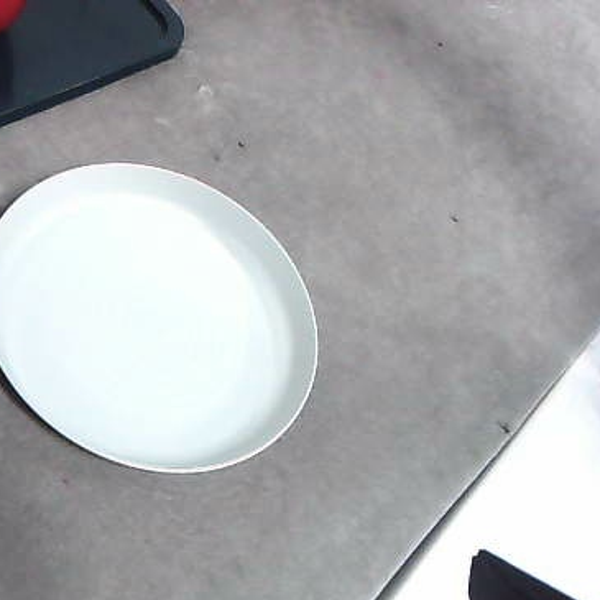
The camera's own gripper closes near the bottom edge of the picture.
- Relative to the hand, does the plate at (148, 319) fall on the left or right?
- Left
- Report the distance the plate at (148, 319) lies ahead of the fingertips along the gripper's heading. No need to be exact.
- ~12 in
